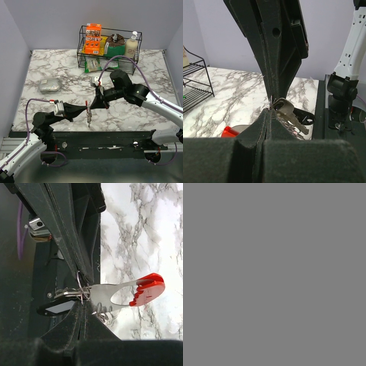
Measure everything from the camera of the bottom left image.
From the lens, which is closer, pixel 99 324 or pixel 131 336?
pixel 99 324

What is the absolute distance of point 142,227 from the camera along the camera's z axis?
1.406 ft

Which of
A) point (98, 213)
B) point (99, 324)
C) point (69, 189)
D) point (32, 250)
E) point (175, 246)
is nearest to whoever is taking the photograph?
point (99, 324)

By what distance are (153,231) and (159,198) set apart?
0.080 metres

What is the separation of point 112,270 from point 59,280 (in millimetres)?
121

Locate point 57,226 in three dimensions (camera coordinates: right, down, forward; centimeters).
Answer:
(-2.4, -3.4, 14.1)

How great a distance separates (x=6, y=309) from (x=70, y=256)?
0.381 metres

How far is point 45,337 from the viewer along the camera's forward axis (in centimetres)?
8.1

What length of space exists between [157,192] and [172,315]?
0.891ft

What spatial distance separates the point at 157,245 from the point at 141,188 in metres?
0.149

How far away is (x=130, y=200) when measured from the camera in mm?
457

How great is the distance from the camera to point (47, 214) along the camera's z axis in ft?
0.458

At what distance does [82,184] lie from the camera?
16.5 centimetres

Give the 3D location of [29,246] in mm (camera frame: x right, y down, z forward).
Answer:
(-156, -71, 497)

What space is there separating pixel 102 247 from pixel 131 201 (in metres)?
0.129

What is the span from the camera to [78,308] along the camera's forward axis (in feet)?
0.403

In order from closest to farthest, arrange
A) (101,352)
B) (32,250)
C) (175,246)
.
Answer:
(101,352) → (175,246) → (32,250)

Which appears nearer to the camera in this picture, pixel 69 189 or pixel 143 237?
pixel 69 189

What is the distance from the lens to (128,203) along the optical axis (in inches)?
17.94

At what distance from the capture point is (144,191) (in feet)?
1.490

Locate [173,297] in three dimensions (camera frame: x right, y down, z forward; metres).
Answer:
(0.155, 0.044, 0.369)

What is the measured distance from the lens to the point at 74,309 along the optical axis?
0.396ft

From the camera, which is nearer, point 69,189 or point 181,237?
point 69,189
